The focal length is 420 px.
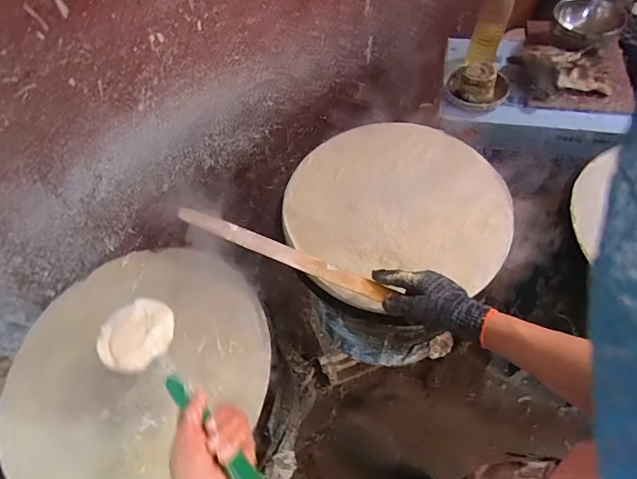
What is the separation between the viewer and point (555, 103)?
0.888 metres

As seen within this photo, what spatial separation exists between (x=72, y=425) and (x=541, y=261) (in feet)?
2.152

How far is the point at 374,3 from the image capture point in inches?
42.86

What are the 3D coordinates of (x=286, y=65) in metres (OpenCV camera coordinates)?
(-0.080, -0.433, 1.006)

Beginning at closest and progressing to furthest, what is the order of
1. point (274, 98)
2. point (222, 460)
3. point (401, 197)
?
point (222, 460), point (401, 197), point (274, 98)

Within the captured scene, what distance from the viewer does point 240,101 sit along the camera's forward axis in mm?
987

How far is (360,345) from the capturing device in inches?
35.65

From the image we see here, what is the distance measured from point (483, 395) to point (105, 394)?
1.106 metres

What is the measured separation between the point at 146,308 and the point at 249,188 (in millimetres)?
735

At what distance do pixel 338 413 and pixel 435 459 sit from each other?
1.001 feet

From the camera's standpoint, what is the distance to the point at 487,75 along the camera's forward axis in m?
0.836

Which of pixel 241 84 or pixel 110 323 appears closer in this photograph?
pixel 110 323

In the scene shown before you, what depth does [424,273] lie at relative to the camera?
55.4 centimetres

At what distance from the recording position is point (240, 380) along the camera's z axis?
576mm

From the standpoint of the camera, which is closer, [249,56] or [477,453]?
[249,56]

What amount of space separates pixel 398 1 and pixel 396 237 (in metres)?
0.849

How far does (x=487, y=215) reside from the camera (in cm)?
69.4

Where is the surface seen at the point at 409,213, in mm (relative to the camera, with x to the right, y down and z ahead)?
(154, -45, 704)

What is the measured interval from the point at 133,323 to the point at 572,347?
53.0 cm

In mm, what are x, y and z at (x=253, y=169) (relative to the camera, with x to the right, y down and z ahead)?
(-189, -207, 1210)

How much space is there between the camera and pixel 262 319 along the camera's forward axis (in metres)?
0.640

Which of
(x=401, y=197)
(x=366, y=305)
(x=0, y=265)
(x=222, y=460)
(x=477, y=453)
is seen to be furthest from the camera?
(x=477, y=453)
